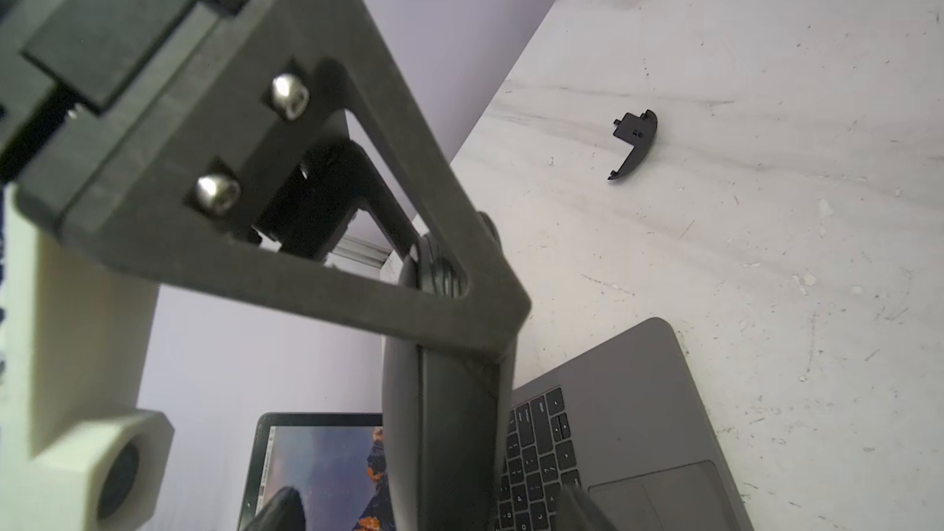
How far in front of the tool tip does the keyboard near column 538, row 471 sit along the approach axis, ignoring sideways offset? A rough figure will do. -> roughly 153 mm
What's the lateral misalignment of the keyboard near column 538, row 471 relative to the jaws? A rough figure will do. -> right by 82 mm
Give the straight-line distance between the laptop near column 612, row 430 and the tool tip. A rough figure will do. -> roughly 212 mm
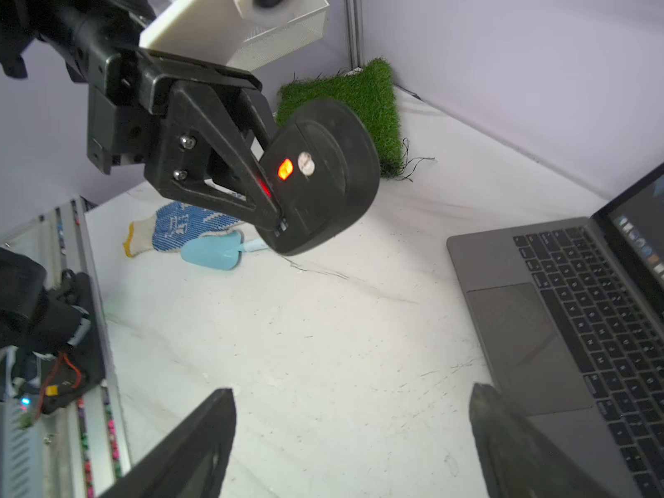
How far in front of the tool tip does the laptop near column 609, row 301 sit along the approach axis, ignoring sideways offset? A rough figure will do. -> roughly 216 mm
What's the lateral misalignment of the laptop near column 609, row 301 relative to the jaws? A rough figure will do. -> right by 317 mm
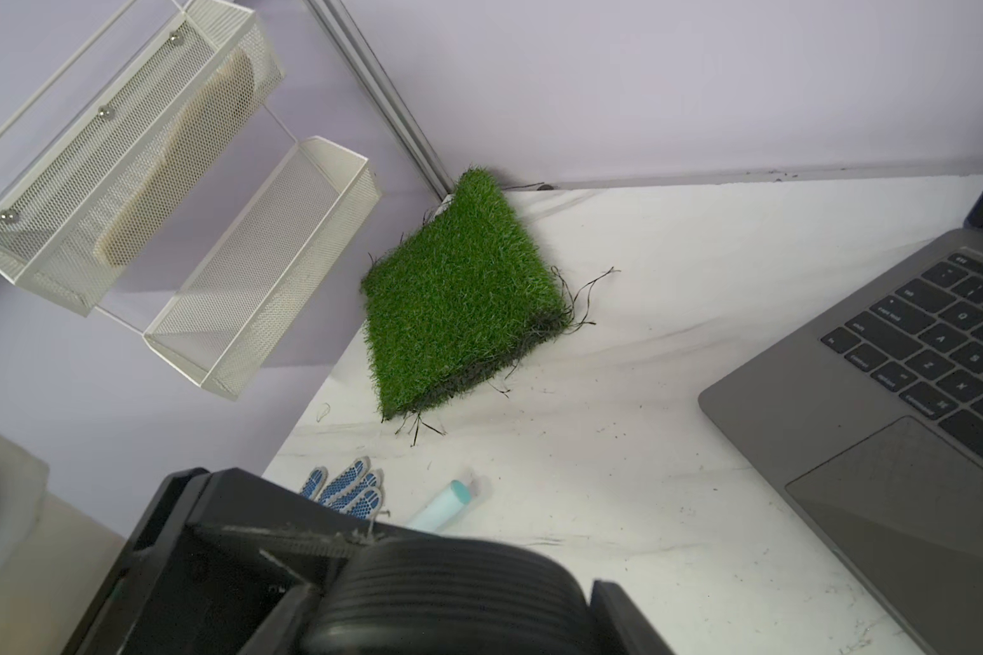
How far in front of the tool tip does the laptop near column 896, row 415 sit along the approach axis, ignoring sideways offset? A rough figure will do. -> roughly 173 mm
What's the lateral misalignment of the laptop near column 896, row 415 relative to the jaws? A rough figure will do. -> right by 286 mm
